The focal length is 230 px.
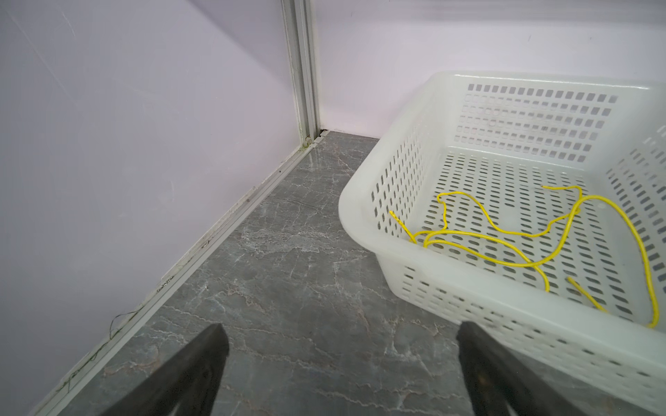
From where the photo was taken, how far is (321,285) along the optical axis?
0.222 meters

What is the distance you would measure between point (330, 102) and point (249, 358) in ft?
1.371

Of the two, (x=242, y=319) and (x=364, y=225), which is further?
(x=242, y=319)

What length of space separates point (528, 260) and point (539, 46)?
0.270 metres

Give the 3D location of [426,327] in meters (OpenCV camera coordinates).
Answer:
(0.071, 0.092, 0.187)

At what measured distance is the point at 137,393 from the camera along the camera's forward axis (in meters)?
0.061

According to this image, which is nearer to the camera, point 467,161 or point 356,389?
point 356,389

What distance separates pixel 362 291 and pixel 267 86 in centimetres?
32.7

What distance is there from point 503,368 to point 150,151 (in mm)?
306

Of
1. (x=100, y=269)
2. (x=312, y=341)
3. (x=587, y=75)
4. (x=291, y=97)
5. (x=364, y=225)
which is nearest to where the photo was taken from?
(x=364, y=225)

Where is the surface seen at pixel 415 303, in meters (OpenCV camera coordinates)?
(0.065, 0.077, 0.194)

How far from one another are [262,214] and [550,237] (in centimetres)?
32.2

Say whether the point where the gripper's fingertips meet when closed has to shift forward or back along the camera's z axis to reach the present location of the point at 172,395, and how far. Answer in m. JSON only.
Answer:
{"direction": "back", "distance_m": 0.028}

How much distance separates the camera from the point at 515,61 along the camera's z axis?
0.323m

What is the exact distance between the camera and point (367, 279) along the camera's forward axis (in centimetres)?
22.2

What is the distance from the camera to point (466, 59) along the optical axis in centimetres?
34.2

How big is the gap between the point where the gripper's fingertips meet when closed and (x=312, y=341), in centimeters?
10.9

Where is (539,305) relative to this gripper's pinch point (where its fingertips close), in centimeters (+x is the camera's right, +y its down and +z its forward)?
(10.0, -0.5, 2.0)

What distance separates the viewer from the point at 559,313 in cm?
11.1

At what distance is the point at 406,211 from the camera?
0.260m

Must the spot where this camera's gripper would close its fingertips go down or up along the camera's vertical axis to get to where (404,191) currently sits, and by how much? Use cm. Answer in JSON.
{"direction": "up", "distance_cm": 6.4}

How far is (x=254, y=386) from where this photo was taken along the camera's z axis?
170mm

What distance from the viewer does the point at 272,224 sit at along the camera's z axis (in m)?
0.287

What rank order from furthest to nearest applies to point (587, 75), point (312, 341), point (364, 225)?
1. point (587, 75)
2. point (312, 341)
3. point (364, 225)

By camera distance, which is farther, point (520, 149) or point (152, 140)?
point (520, 149)

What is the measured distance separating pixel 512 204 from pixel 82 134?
426 millimetres

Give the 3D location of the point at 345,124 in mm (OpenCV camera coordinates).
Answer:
(17, -153, 478)
